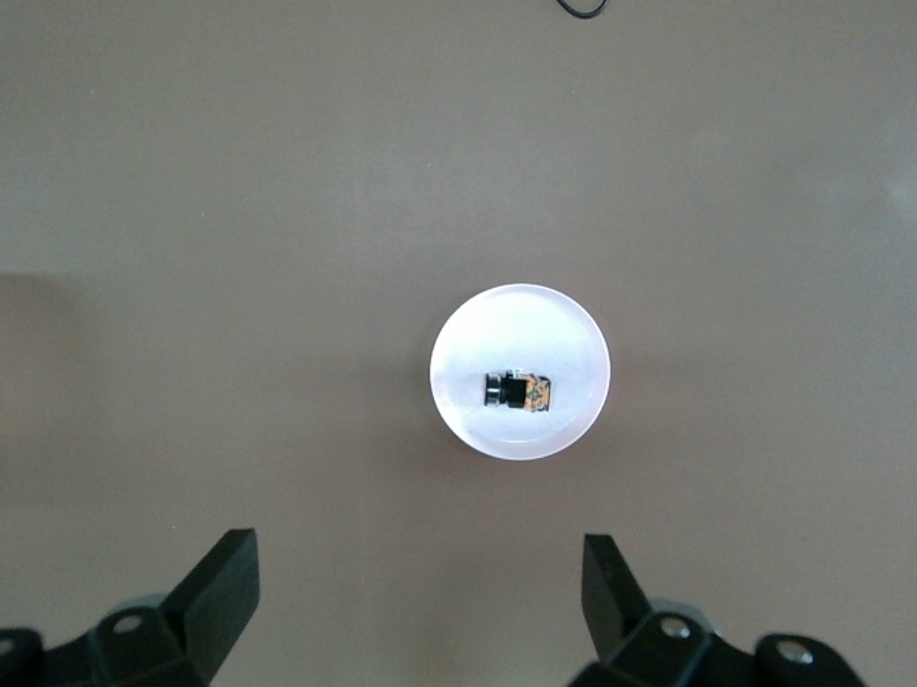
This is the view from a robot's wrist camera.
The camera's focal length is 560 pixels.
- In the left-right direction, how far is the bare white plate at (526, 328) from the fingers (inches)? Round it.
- Something like 3in right.
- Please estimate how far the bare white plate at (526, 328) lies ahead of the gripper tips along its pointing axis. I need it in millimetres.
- 420mm ahead.
